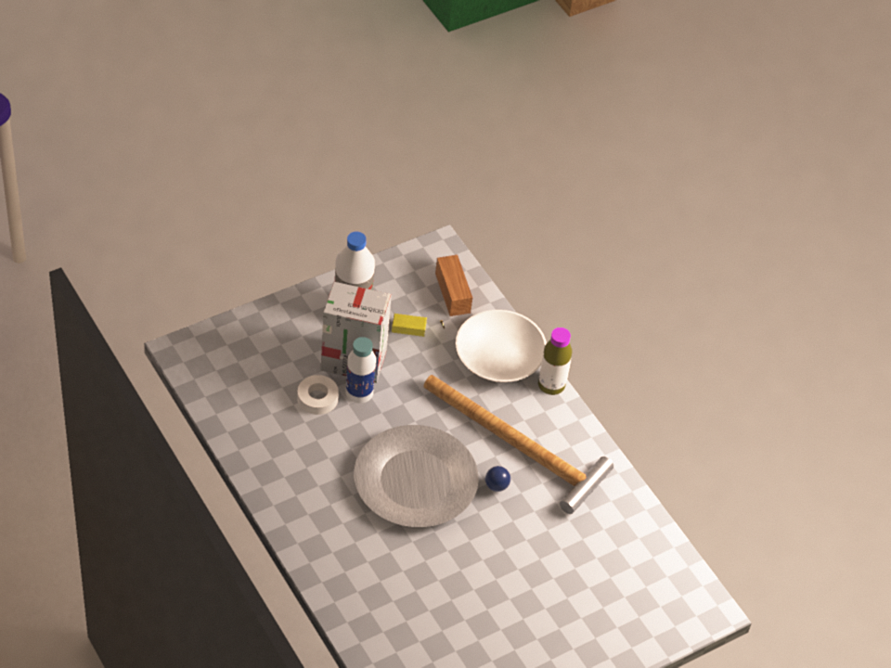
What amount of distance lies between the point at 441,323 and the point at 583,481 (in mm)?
389

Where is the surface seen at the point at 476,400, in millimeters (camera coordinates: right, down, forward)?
(50, 106, 3386)

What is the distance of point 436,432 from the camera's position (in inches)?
130.76

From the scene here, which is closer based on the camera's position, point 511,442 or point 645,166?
point 511,442

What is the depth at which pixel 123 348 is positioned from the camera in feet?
14.546

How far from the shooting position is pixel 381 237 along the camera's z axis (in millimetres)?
4681

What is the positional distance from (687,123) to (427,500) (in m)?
1.971

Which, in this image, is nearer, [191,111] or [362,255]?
[362,255]

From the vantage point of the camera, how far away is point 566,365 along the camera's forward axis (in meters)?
3.351

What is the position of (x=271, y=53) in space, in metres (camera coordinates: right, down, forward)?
(-0.411, -0.663, 5.019)

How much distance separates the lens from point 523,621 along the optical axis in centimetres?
313.5

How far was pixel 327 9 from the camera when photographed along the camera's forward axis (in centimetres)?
512.8

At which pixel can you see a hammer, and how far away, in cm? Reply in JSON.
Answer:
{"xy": [527, 446], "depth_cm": 330.7}

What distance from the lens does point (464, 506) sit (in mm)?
3238

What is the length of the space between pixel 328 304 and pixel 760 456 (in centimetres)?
140.2

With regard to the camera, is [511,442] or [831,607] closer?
[511,442]

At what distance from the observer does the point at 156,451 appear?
2.988m

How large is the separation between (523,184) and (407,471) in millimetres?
1646

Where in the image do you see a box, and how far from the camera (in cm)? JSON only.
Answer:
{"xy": [353, 323], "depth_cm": 328.9}
